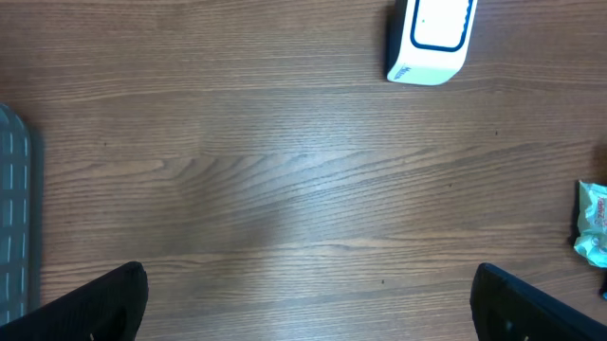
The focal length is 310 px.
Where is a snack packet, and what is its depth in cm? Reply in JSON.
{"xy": [591, 242], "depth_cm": 43.5}
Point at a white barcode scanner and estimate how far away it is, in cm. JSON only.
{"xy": [429, 38], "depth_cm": 37.9}
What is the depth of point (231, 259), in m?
0.401
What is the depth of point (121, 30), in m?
0.401
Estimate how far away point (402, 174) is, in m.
0.436
